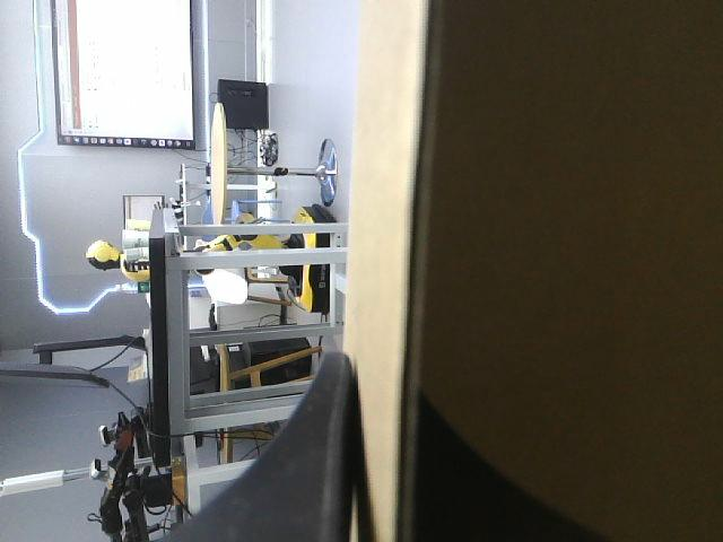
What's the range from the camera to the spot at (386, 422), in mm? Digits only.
82
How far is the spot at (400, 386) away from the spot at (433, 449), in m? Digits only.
0.009
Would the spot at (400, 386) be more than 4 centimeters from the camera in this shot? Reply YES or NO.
YES.
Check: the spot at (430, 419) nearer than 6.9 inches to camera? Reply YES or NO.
YES.
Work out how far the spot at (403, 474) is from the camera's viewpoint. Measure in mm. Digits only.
72
